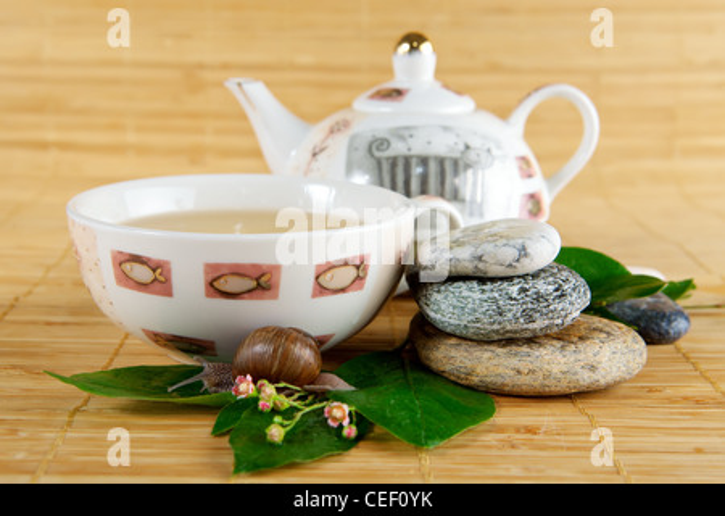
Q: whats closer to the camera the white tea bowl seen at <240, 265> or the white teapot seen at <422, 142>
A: white tea bowl
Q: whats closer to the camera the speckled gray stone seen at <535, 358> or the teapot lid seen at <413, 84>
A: speckled gray stone
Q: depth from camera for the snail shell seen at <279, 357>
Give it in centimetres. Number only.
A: 53
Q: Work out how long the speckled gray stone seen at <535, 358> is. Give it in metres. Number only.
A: 0.08
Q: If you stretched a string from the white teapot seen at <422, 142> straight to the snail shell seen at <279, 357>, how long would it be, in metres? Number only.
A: 0.18
